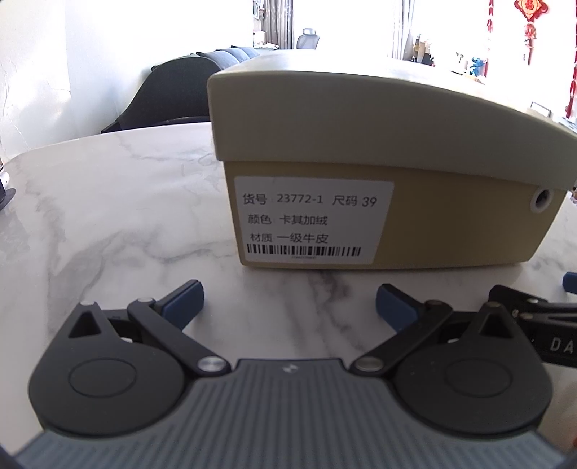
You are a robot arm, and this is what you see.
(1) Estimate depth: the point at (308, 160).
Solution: about 12.2 centimeters
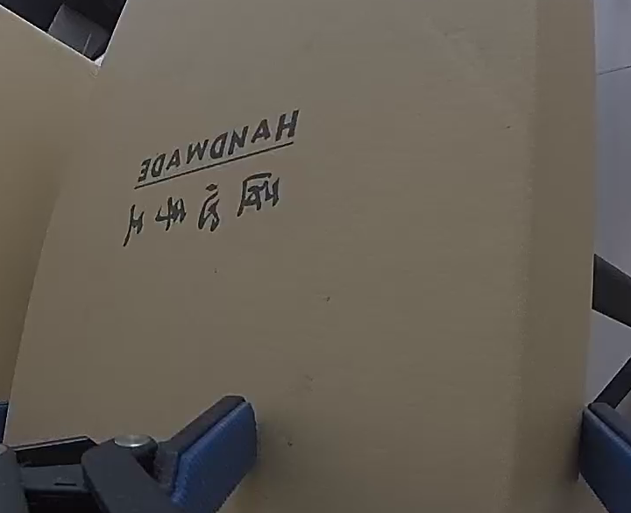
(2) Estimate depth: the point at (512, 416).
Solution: about 11.9 centimeters
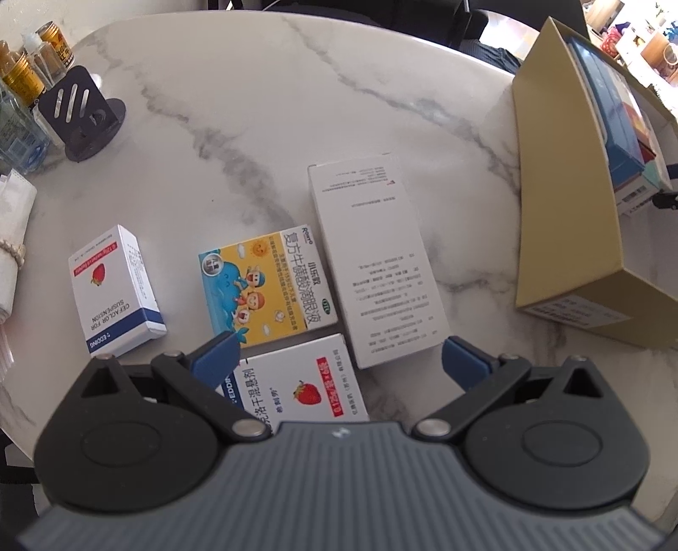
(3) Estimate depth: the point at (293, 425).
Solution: about 6.2 centimeters
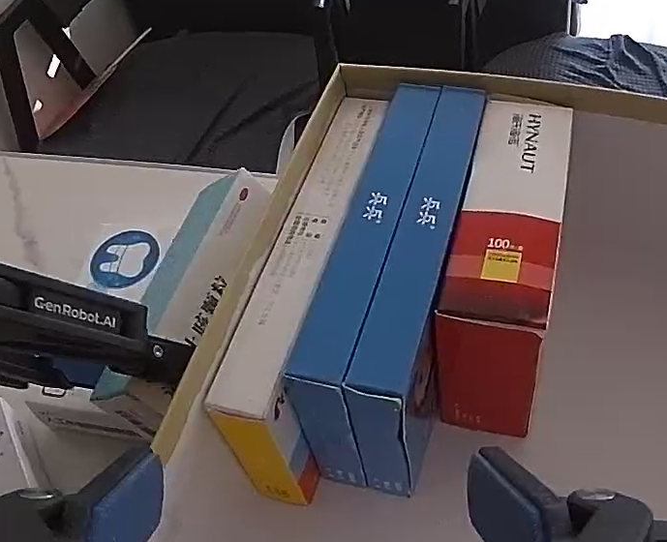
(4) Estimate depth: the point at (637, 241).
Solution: about 40.6 centimeters
